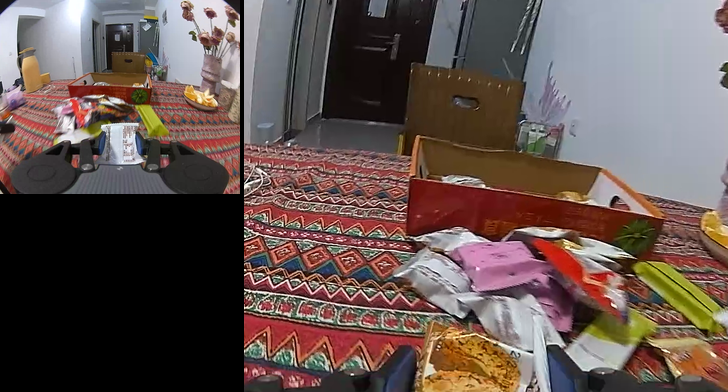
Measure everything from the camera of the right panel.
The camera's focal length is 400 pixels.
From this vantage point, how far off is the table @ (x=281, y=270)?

It's 33.5 cm away.

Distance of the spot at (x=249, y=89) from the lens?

About 237.6 cm.

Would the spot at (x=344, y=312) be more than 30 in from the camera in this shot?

Nope.

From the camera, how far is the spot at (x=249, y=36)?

Estimated at 224.8 cm.

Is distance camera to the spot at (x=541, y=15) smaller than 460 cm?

Yep.

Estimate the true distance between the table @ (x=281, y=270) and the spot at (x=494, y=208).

About 24.1 cm.

